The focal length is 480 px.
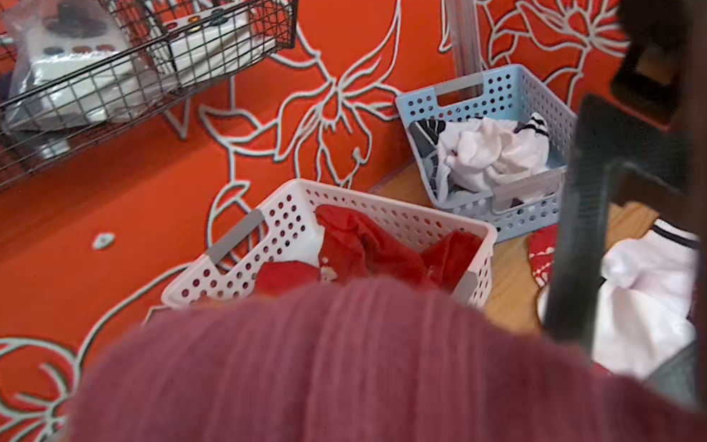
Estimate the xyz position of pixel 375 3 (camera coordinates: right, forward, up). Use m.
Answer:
(0.036, 0.677, 0.289)

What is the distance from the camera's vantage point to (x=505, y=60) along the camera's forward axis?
0.763 metres

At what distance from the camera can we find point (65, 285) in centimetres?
53.9

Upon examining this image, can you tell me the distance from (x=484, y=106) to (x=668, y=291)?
43.6 cm

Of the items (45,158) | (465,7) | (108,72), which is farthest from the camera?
(465,7)

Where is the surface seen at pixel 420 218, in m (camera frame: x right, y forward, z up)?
(0.077, 0.527, 0.003)

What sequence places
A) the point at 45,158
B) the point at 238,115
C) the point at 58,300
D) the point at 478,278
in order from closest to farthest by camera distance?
the point at 45,158, the point at 478,278, the point at 58,300, the point at 238,115

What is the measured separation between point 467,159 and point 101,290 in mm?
427

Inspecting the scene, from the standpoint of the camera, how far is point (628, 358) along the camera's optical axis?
14.71 inches

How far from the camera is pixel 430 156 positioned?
629mm

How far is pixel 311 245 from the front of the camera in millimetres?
652

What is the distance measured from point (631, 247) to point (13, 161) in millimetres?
532

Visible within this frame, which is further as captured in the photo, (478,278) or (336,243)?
(336,243)

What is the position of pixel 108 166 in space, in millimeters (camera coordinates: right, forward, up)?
(-242, 530, 52)

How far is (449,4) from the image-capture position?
0.761 meters

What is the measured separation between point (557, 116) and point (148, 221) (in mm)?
519

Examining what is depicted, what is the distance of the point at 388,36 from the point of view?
2.325 feet

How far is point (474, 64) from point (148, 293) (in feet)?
1.936

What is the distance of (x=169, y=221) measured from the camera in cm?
58.7

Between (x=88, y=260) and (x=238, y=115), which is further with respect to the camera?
(x=238, y=115)

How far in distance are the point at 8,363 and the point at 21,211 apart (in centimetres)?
14.6

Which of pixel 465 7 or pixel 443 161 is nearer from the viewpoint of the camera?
pixel 443 161

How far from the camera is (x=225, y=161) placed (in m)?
0.608
